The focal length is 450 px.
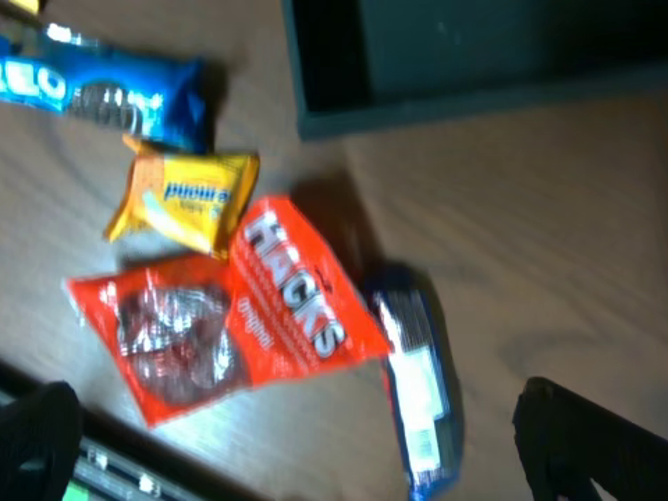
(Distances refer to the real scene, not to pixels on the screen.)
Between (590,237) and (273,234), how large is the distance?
192 mm

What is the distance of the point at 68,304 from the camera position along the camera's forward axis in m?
0.278

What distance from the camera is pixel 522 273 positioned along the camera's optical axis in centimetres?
28.5

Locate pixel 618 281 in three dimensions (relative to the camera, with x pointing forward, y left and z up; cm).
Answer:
(28.8, -17.2, -1.9)

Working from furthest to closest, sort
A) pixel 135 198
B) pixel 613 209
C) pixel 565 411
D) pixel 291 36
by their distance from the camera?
1. pixel 613 209
2. pixel 135 198
3. pixel 291 36
4. pixel 565 411

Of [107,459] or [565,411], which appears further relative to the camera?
[107,459]

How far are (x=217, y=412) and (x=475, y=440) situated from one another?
167 mm

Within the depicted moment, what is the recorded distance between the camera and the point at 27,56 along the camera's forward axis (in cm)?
22.2

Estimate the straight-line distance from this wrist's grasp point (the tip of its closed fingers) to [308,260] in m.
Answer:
0.149

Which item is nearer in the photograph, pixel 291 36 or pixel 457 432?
pixel 291 36

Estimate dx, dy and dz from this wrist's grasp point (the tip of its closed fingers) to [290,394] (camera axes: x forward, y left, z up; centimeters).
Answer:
(19.6, 2.0, -5.9)

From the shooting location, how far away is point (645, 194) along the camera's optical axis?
28.2cm

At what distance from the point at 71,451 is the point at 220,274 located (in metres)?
0.156

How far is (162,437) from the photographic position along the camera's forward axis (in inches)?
11.49

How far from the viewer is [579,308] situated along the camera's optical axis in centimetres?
29.0

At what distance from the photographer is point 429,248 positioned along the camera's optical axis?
0.281 metres

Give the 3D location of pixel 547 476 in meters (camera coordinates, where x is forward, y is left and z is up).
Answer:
(0.086, -0.039, -0.042)

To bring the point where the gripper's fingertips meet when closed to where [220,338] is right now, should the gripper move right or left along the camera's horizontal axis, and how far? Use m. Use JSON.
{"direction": "left", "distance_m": 0.051}

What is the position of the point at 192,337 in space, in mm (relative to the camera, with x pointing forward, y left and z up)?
(242, 78, -48)

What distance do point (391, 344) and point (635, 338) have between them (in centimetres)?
15.6

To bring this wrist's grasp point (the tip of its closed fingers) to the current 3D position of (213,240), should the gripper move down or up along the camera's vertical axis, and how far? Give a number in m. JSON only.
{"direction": "up", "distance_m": 0.040}

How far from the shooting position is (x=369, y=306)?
0.862ft

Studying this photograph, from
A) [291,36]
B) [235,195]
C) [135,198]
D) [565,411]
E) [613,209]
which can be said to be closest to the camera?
[565,411]

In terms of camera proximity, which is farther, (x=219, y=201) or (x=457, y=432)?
(x=457, y=432)

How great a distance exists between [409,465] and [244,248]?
0.162 m

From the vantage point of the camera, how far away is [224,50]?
0.856 feet

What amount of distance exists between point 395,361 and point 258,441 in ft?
0.363
